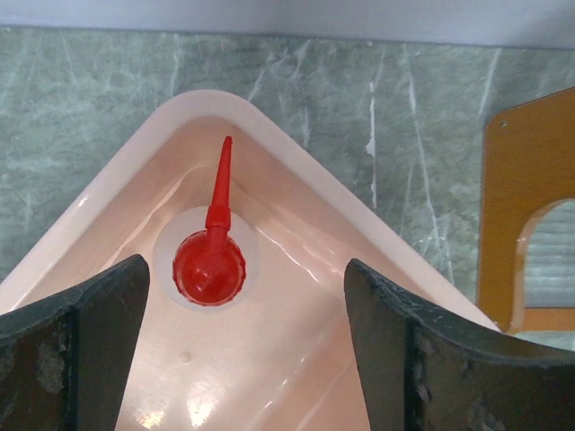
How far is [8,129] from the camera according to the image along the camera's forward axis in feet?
0.891

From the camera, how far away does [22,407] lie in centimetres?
6.8

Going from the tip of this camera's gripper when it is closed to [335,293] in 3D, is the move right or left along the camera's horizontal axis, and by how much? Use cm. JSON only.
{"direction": "right", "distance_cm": 5.6}

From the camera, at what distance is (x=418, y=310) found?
94 millimetres

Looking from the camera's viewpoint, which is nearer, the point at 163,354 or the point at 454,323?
the point at 454,323

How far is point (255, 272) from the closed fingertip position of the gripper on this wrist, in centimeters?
16.4

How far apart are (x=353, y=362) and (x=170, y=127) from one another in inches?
10.30

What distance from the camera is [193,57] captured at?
0.301 meters

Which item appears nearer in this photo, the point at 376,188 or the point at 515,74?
the point at 376,188

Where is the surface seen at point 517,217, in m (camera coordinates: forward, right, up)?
(0.319, 0.182, -0.002)

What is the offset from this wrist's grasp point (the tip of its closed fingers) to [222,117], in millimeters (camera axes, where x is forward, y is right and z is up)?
(15, -11, 60)

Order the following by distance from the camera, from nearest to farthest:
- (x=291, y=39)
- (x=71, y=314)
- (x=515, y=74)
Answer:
1. (x=71, y=314)
2. (x=291, y=39)
3. (x=515, y=74)

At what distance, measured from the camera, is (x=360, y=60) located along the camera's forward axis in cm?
33.1

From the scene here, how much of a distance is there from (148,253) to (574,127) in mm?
311

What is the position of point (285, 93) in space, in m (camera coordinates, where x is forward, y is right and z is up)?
(0.317, -0.002, 0.099)

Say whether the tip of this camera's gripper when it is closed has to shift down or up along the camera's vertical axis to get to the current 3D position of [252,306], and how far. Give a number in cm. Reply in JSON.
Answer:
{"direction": "down", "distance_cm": 5.5}

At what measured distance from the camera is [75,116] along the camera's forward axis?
0.925 ft

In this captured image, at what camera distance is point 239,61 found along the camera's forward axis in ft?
1.014

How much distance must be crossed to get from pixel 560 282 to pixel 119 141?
1.352ft

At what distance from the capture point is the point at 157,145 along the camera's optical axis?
0.157 meters

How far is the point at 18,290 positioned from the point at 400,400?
14.2cm

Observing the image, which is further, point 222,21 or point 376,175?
point 376,175

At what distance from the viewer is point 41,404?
7.4 centimetres

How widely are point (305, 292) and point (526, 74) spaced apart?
283mm

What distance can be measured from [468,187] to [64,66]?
1.143ft

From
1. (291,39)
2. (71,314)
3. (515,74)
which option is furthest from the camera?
(515,74)

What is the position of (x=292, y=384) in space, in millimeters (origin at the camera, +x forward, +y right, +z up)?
(320, 4, -140)
